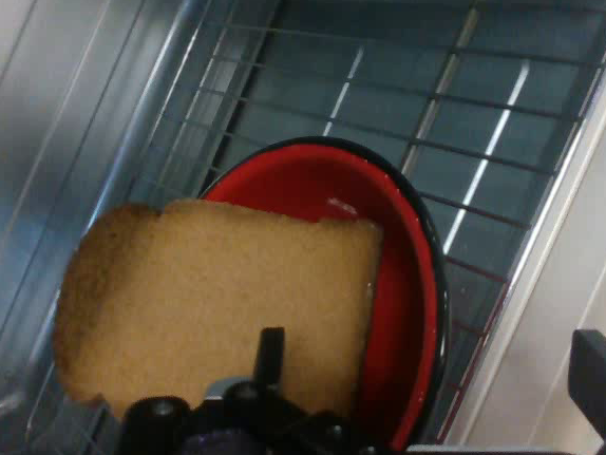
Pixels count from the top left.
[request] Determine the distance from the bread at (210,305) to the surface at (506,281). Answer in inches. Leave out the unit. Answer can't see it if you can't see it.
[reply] 4.8
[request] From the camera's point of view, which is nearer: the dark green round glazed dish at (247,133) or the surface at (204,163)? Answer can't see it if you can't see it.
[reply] can't see it
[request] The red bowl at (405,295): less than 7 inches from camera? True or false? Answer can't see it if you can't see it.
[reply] false
